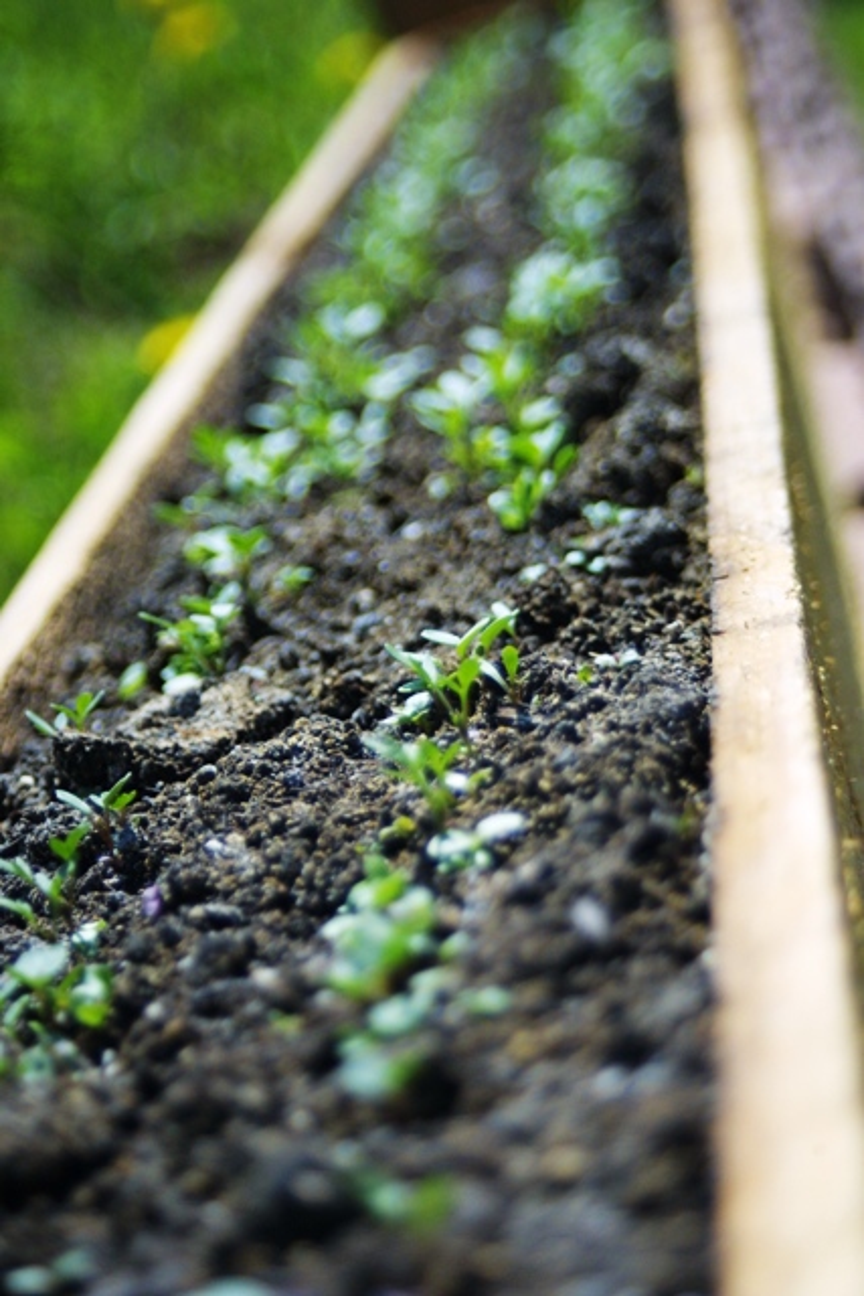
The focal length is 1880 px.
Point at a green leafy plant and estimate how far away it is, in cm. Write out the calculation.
Pixel: (379, 936)
Opposite edges: (340, 993), (411, 885)
Apparent size = sqrt((411 - 340)**2 + (993 - 885)**2) = 129 px
Actual size ~ 3.1 cm
Depth = focal length * actual size / apparent size = 1880 * 3.1 / 129 = 45.2 cm
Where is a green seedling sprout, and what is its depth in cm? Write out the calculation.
Pixel: (462, 673)
Opposite edges: (403, 717), (512, 608)
Apparent size = sqrt((512 - 403)**2 + (717 - 608)**2) = 154 px
Actual size ~ 4.5 cm
Depth = focal length * actual size / apparent size = 1880 * 4.5 / 154 = 54.9 cm
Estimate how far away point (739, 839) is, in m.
0.45
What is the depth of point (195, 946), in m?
0.49
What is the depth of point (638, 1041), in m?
0.42
